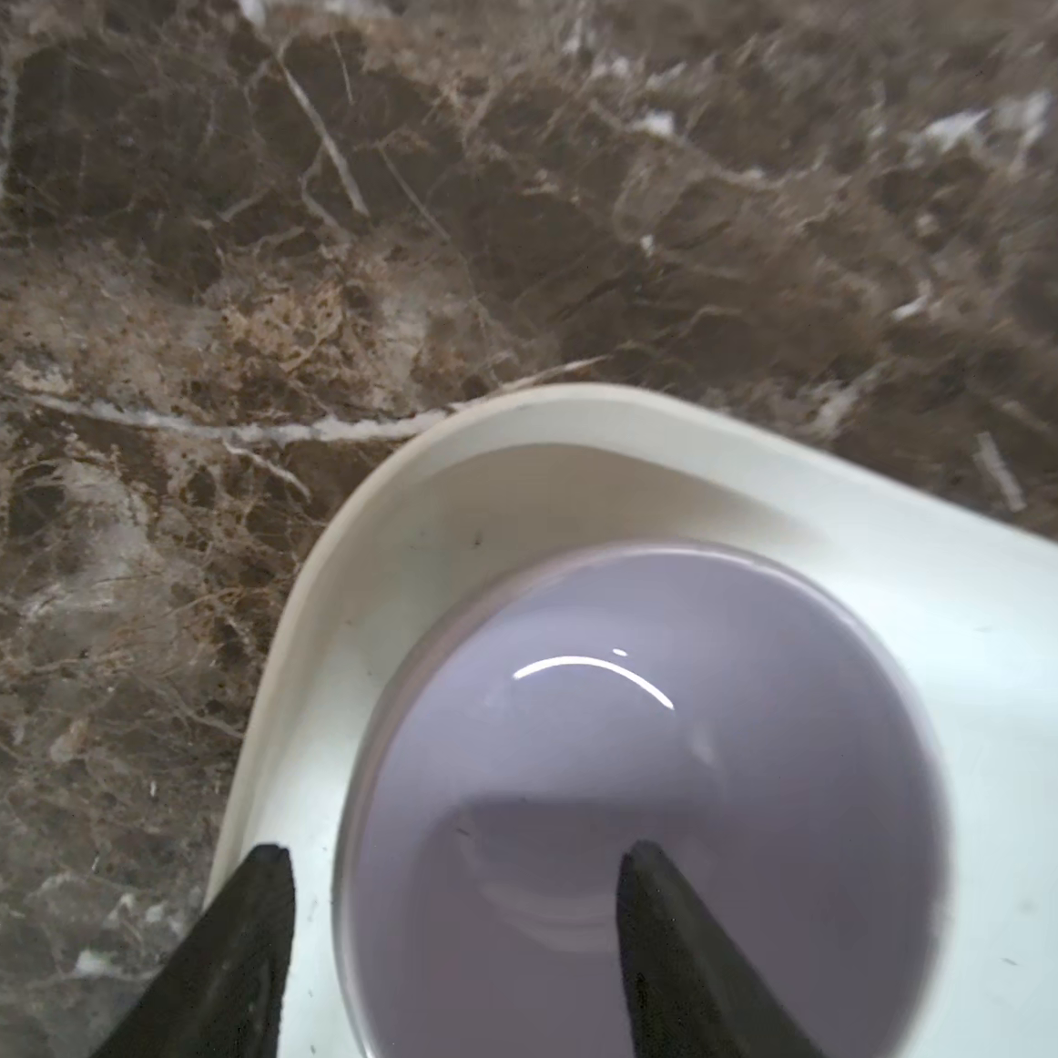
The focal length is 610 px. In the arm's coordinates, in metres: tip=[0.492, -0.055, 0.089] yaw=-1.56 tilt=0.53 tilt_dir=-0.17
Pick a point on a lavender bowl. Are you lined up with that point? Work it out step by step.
Lavender bowl: pixel (651, 692)
Where the gripper would land: (426, 787)
Error right in the image ≈ 0.052 m
Error up in the image ≈ 0.018 m
Image right, in the arm's axes = (cos(yaw), sin(yaw)) = (cos(-1.56), sin(-1.56)) = (0.011, -1.000)
Image up, in the arm's axes = (-sin(yaw), cos(yaw)) = (1.000, 0.011)
Move = error right * image right + error up * image up = 0.052 * (0.011, -1.000) + 0.018 * (1.000, 0.011) = (0.019, -0.052) m
New position = tip + move = (0.492, -0.055) + (0.019, -0.052) = (0.511, -0.107) m
Distance to move = sqrt(0.019^2 + (-0.052)^2) = 0.055 m
Lined up (within 0.02 m)? 0.055 >= 0.02, so no
